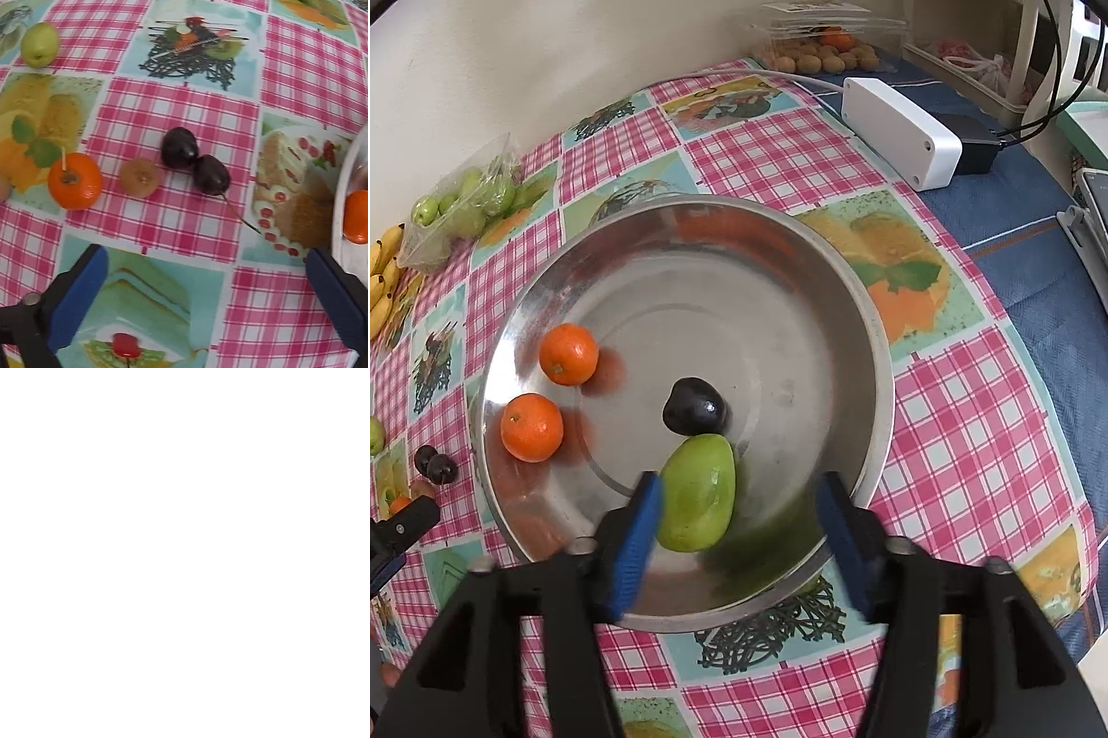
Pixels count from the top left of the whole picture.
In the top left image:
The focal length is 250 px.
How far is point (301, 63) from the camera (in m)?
0.214
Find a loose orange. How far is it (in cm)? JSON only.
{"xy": [75, 181], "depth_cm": 13.4}
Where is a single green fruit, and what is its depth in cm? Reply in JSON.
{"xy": [39, 45], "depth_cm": 15.7}
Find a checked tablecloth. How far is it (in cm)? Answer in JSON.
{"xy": [159, 115], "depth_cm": 18.3}
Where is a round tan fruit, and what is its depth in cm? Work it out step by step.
Pixel: (141, 177)
Opposite edges: (125, 192), (153, 161)
Span in pixels = √((153 - 125)² + (192 - 161)²) = 42 px
True span ≈ 2.7 cm
Depth = focal length · true span / span in pixels = 250 · 2.7 / 42 = 16.1 cm
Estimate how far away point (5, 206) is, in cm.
15.1
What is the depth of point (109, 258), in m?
0.152
